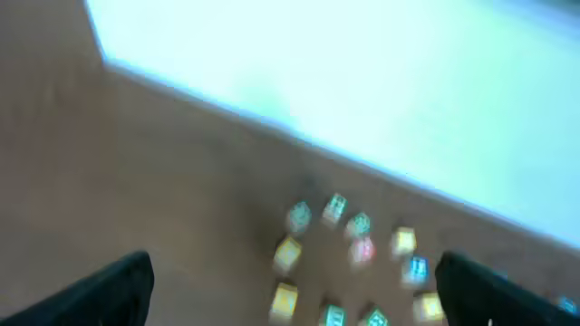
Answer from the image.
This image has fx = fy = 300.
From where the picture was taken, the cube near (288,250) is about 46.2 cm away.
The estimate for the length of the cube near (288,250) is 5.6 cm.
